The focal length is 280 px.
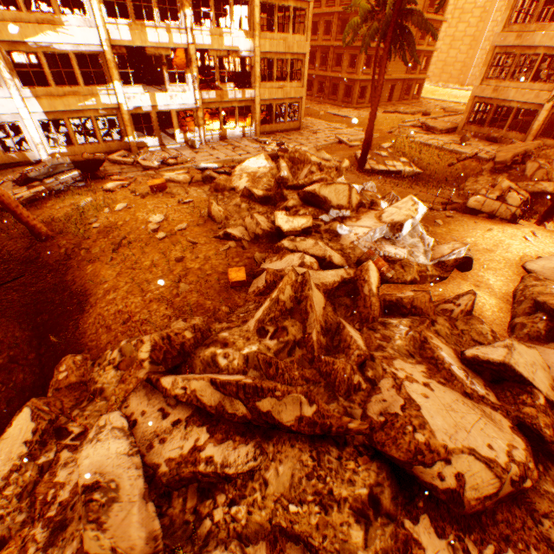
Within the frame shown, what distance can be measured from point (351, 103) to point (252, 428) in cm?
4187

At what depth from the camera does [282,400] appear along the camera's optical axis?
10.4 ft

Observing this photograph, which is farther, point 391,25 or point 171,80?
point 171,80

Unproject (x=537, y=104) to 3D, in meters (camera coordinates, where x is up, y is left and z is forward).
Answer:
(11.86, -17.86, 19.02)

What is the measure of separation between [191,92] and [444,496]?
23.5 m

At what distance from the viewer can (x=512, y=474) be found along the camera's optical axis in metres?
2.98

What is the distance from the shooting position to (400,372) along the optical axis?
399 centimetres

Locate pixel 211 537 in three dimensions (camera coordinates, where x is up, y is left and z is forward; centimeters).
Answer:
(-284, 71, 302)

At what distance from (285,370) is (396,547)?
2.12 m

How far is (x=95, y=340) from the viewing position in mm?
6207

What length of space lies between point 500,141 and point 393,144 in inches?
317

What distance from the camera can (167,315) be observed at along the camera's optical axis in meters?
6.08

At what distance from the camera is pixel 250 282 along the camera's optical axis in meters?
6.72

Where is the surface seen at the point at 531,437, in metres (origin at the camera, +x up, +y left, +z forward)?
(-2.27, -3.59, 3.92)

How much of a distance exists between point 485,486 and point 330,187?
8096 millimetres

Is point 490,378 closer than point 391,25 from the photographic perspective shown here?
Yes

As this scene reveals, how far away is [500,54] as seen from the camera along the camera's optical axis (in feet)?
68.2

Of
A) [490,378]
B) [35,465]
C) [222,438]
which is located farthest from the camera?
[490,378]

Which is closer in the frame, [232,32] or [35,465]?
[35,465]

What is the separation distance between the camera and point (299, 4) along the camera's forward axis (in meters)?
20.5

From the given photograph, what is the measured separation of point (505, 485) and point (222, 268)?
620cm

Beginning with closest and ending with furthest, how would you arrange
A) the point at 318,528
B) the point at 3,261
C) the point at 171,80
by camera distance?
the point at 318,528 → the point at 3,261 → the point at 171,80

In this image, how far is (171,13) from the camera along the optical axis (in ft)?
113
